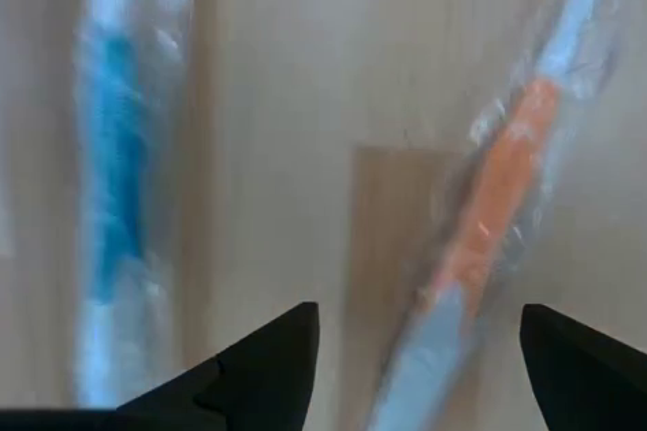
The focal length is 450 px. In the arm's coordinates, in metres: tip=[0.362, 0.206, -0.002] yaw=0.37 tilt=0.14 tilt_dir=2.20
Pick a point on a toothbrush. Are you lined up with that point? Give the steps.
Toothbrush: at (438, 345)
Spot straight below the gripper: (420, 311)
Offset right in the image ≈ 0.005 m
Offset up in the image ≈ -0.009 m
Image right, in the arm's axes = (cos(yaw), sin(yaw)) = (cos(0.37), sin(0.37)) = (0.932, 0.362)
Image up, in the arm's axes = (-sin(yaw), cos(yaw)) = (-0.362, 0.932)
Move = offset right × image right + offset up × image up = 0.005 × (0.932, 0.362) + (-0.009) × (-0.362, 0.932) = (0.008, -0.007) m
New position = tip + move = (0.362, 0.206) + (0.008, -0.007) = (0.370, 0.199) m
Length of the move = √(0.008² + (-0.007)²) = 0.011 m
Lined up (within 0.02 m)? 0.011 < 0.02, so yes
